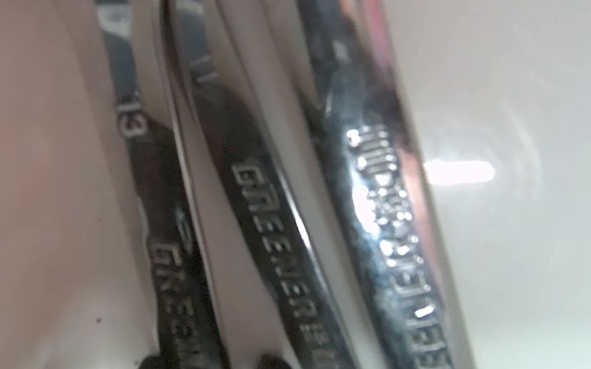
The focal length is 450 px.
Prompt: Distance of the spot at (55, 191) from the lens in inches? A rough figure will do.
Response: 3 inches.

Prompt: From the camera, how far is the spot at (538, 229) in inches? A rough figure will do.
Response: 4 inches.

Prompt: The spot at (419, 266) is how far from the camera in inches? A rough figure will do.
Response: 3 inches.

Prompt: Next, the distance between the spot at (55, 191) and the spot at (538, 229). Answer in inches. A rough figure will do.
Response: 3 inches.

